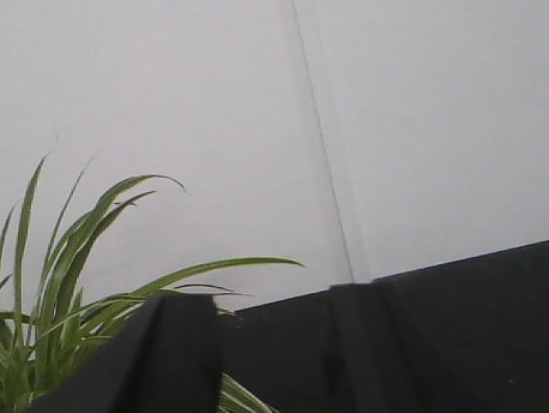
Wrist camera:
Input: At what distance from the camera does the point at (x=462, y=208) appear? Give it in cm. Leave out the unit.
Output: 87.7
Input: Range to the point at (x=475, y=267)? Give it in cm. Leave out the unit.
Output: 88.0
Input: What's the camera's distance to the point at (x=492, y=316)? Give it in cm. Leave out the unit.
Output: 76.2
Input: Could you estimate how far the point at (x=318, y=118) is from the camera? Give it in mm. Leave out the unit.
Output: 814
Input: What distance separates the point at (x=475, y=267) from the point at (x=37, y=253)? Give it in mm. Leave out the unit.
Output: 632
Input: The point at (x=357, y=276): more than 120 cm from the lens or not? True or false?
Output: false
